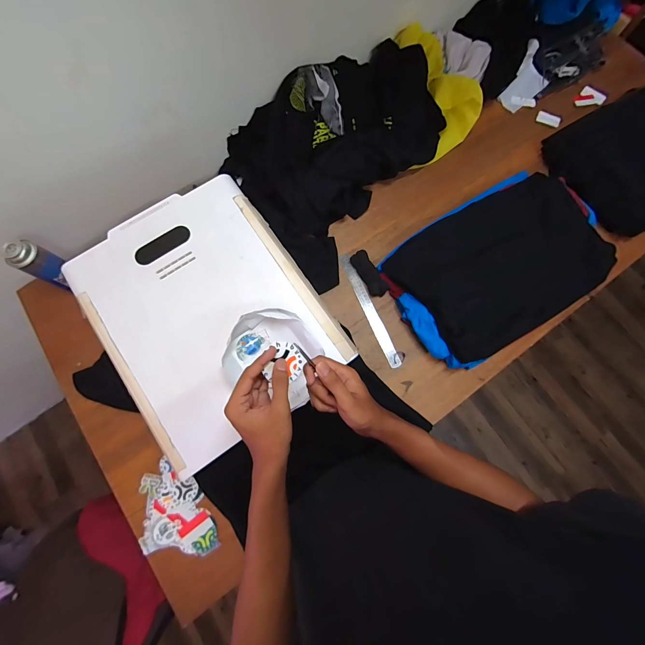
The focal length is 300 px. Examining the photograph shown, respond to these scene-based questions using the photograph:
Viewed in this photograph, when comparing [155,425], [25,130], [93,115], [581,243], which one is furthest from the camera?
[581,243]

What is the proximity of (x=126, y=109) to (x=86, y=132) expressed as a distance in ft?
0.339

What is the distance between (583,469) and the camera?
1.439 meters

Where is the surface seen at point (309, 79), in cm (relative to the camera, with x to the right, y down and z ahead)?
(-3.2, -60.4, 75.6)

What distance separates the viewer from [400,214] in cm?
85.5

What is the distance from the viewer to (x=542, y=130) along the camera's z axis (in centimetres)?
91.2

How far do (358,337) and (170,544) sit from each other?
24.18 inches

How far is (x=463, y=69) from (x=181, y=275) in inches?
39.42

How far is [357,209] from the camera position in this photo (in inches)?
32.90

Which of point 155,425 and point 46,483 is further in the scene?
point 46,483

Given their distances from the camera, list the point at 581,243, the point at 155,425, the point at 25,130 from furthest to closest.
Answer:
1. the point at 581,243
2. the point at 25,130
3. the point at 155,425

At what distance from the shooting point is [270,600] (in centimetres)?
34.3

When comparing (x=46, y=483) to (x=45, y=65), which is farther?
(x=46, y=483)

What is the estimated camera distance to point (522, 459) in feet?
4.818

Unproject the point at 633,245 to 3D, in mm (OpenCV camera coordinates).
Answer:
(851, -210, 833)

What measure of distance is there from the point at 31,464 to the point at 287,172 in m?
1.754

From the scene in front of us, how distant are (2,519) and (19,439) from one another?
0.329m

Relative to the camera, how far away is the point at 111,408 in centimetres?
72.8

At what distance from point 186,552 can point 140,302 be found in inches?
21.03

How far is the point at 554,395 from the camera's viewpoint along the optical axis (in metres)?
1.524

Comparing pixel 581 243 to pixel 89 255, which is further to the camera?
pixel 581 243

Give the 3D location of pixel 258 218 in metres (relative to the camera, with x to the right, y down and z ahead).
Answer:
(-0.141, -0.226, 0.664)

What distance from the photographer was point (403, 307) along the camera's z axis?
75.4cm
